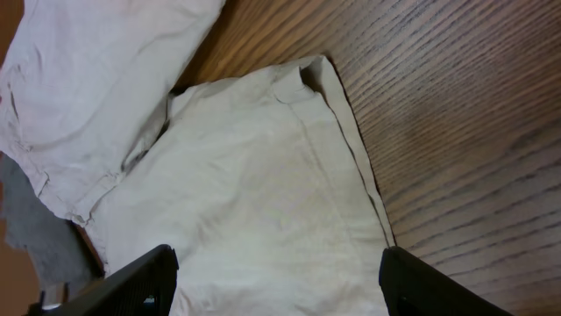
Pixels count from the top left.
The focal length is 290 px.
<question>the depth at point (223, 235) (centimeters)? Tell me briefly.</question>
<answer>The camera is 31.7 cm from point (223, 235).</answer>
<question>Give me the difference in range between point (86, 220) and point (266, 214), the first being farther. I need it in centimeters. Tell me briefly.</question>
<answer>Point (86, 220) is 23.0 cm farther back.</answer>
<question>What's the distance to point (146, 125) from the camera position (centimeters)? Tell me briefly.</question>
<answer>Maybe 30.6 cm.</answer>
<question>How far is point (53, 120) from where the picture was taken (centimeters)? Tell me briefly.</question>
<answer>About 41.5 cm from the camera.</answer>
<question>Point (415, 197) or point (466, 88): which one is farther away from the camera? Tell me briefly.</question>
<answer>Point (415, 197) sits farther back.</answer>
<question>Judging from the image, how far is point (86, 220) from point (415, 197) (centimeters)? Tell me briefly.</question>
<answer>That's roughly 54.1 cm.</answer>
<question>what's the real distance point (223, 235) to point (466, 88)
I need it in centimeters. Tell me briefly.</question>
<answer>It's about 26.2 cm.</answer>
